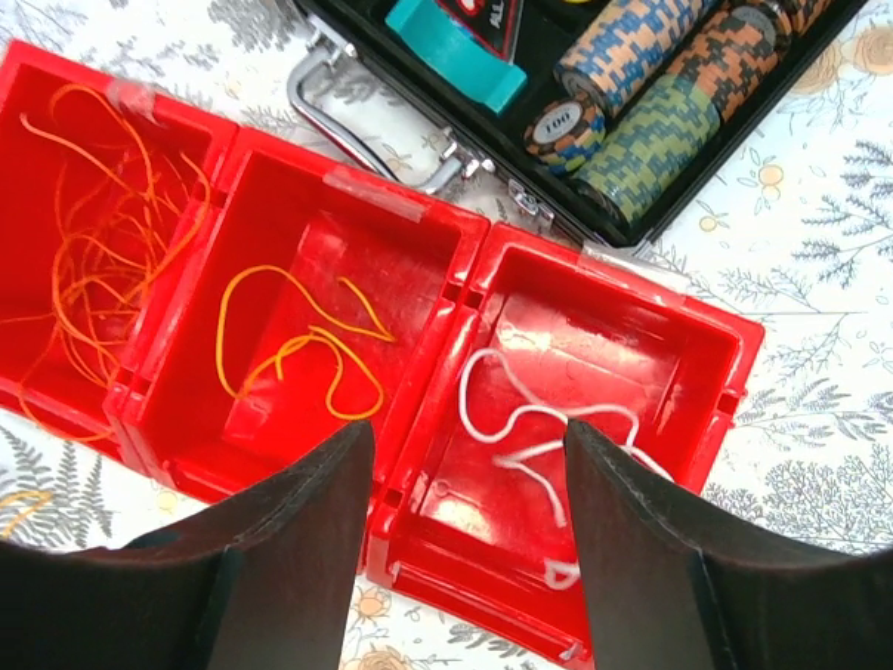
**Scanning this image right to left, as in Arabic, would you reach the floral cloth at (816,232) before or after the centre?**
before

**To hold on to the part of the floral cloth at (816,232) with a single half-width crop, which side should I cut away, right or left?**
left

